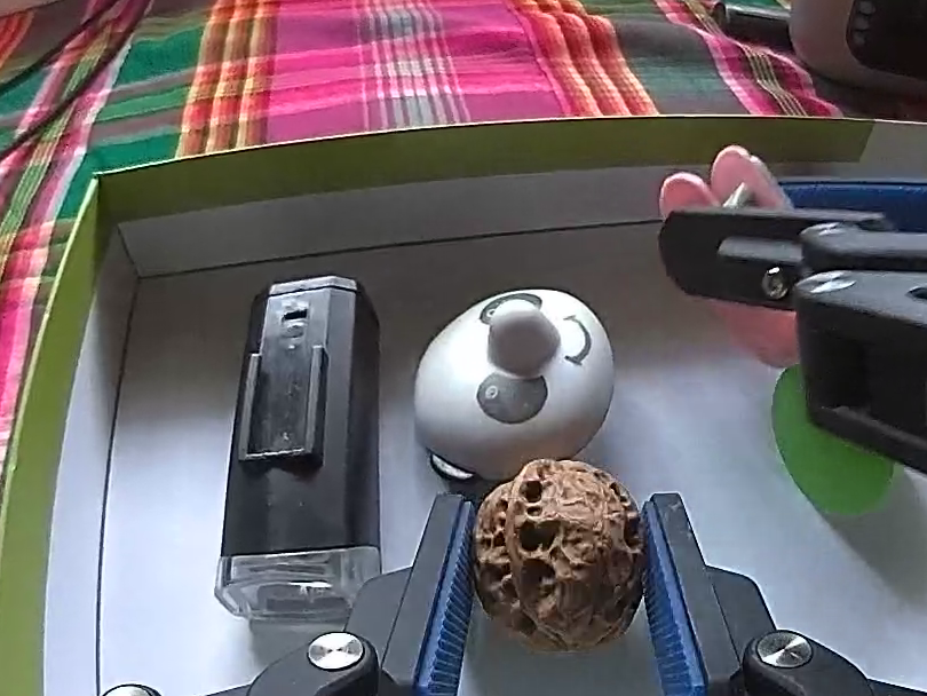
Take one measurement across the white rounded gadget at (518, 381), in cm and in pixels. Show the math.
True size ≈ 4.0 cm
Edges: (415, 417), (611, 349)
Size in the image = √((611 - 415)² + (417 - 349)²) = 207 px
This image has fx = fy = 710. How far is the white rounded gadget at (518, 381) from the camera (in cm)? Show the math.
Distance = focal length · true size / size in the image = 710 · 4.0 / 207 = 13.7 cm
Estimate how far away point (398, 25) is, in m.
0.249
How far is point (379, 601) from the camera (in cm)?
9.1
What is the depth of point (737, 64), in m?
0.257
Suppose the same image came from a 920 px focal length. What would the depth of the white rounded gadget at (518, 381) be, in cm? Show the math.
Distance = focal length · true size / size in the image = 920 · 4.0 / 207 = 17.8 cm
